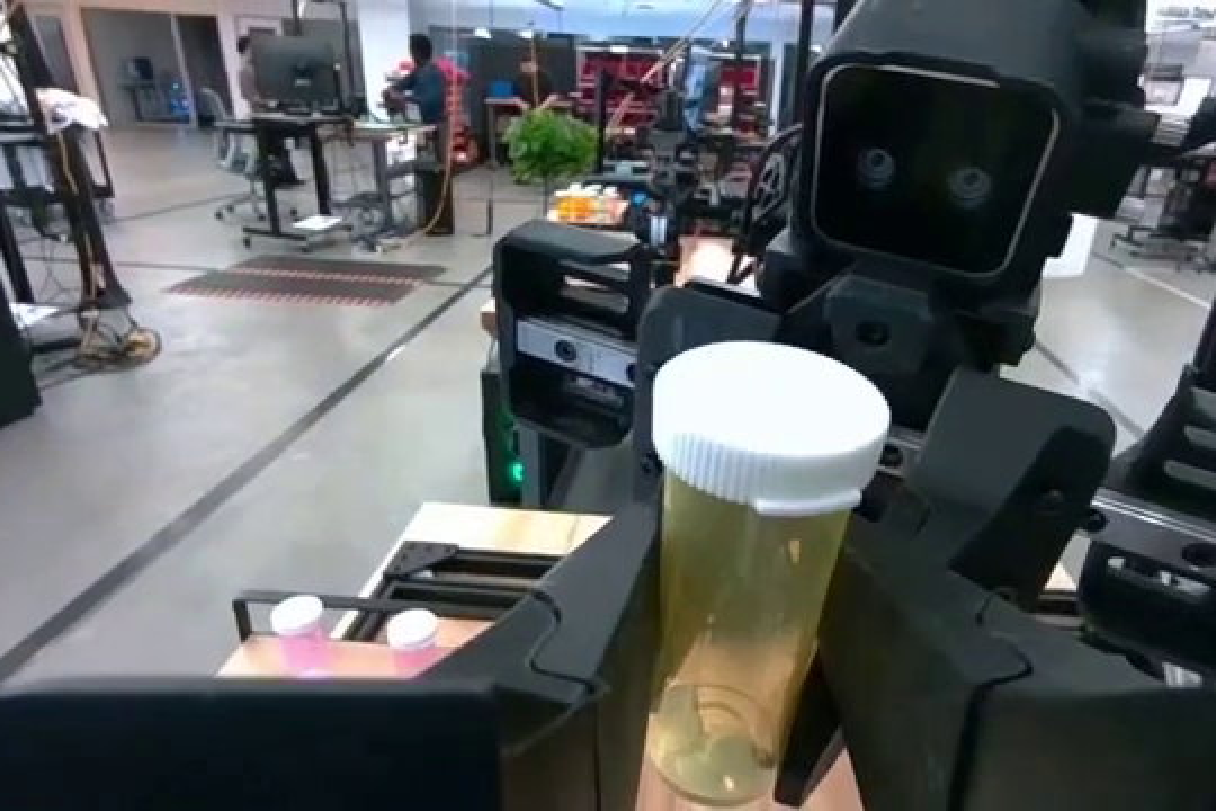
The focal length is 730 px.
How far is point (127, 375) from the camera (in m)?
3.075
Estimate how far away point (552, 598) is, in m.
0.073
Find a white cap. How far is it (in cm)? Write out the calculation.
Location: (769, 415)
Endpoints: (654, 429), (888, 429)
Apparent size = 888 - 654 = 234 px
Actual size ~ 2.7 cm
Distance = focal length * actual size / apparent size = 730 * 2.7 / 234 = 8.4 cm
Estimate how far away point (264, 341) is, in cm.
350.2
